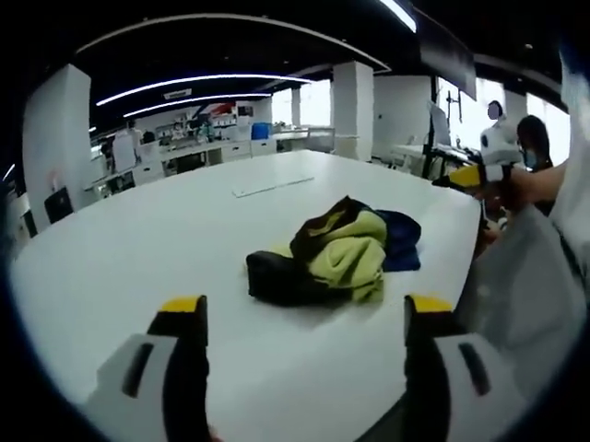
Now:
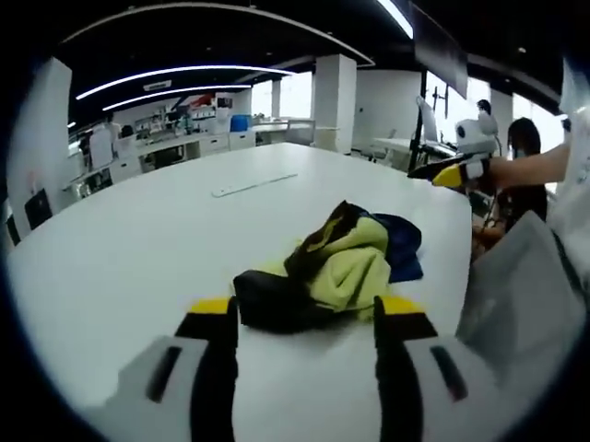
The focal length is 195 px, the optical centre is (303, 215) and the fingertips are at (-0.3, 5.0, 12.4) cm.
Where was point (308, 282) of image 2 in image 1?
[308, 261]
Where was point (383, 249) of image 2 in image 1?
[380, 239]
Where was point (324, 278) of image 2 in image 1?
[322, 259]
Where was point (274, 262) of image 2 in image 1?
[281, 245]
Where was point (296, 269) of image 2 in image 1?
[298, 250]
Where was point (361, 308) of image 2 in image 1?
[355, 288]
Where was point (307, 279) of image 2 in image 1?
[308, 259]
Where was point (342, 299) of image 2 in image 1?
[336, 275]
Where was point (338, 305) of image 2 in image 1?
[332, 279]
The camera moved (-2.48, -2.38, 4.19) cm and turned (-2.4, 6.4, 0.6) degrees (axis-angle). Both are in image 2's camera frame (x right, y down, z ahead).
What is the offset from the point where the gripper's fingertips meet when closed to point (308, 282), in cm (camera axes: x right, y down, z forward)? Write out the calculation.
In image 1: (308, 261)
Lens distortion: small
Without the rotation = (308, 261) rotated by (2.4, -6.4, -0.6) degrees = (287, 253)
Shift in y = 253 − 282 = -29 px
Pixels from centre = 253 − 215 = 38 px
Depth = (focal length × move down − pixels from centre × move ahead) / shift = (195 × (-2.38) − 38 × 4.19) / (-29) = (-464.1 − 159.22) / (-29) = -623.32 / (-29) = 21.5 cm
Right of the camera ≈ 0.6 cm
Down from the camera ≈ 7.7 cm
From the fingertips = (right, down, depth) − fingertips = (0.6, 7.7, 21.5) − (-0.3, 5.0, 12.4) = (0.9, 2.7, 9.1) cm
Is that point where the fingertips would close? no
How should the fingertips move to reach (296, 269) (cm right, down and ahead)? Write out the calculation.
In image 1: (298, 250)
Lens distortion: small
Without the rotation = (298, 250) rotated by (2.4, -6.4, -0.6) degrees = (276, 242)
Shift in y = 242 − 269 = -27 px
Pixels from centre = 242 − 215 = 27 px
Depth = (focal length × move down − pixels from centre × move ahead) / shift = (195 × (-2.38) − 27 × 4.19) / (-27) = (-464.1 − 113.13) / (-27) = -577.23 / (-27) = 21.4 cm
Right of the camera ≈ -0.8 cm
Down from the camera ≈ 6.1 cm
From the fingertips = (right, down, depth) − fingertips = (-0.8, 6.1, 21.4) − (-0.3, 5.0, 12.4) = (-0.5, 1.1, 9.0) cm
Is that point where the fingertips would close? no
